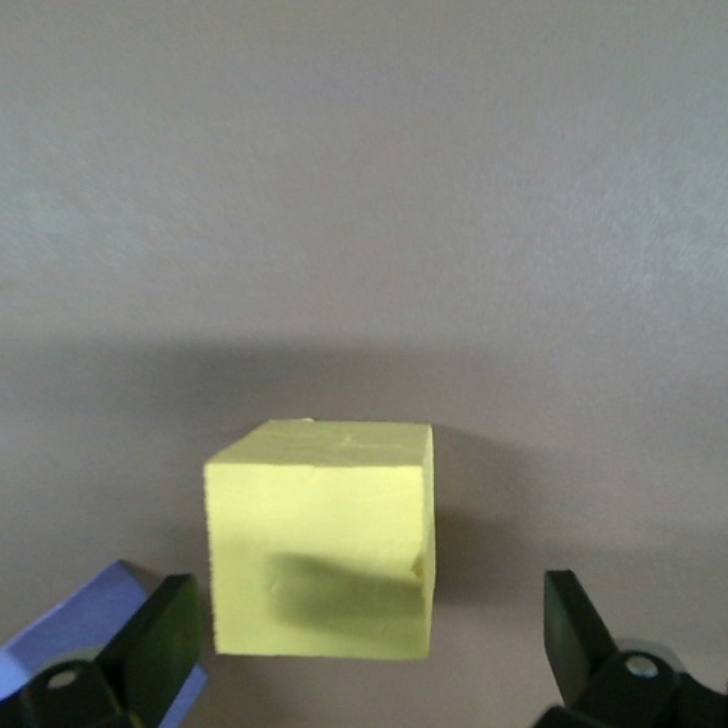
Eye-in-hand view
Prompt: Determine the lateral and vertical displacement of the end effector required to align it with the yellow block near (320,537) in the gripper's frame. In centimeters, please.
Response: 1.5 centimetres to the left, then 1.1 centimetres up

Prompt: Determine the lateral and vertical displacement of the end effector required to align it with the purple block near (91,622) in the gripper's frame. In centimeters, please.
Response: 10.4 centimetres to the left, then 3.8 centimetres down

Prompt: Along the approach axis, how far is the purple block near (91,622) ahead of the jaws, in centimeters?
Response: Approximately 4.3 centimetres

